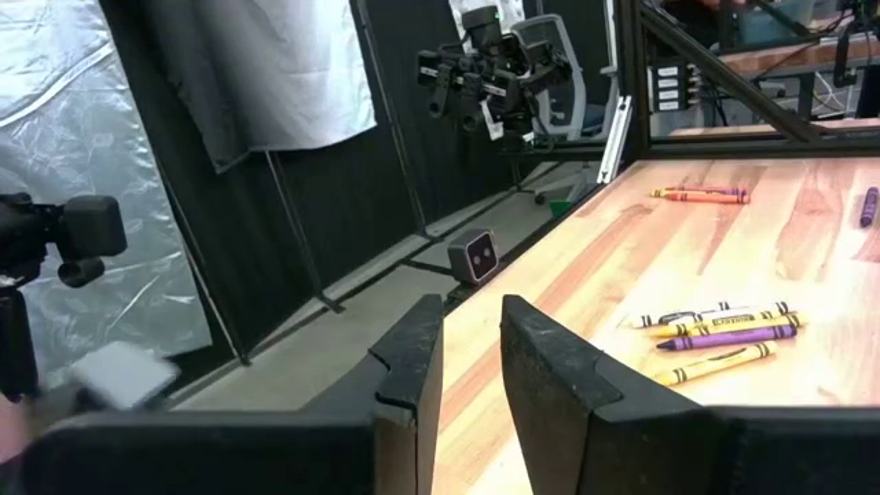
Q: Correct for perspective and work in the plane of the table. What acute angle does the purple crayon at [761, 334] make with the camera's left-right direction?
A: 3 deg
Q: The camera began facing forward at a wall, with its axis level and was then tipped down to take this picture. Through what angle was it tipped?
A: 23 deg
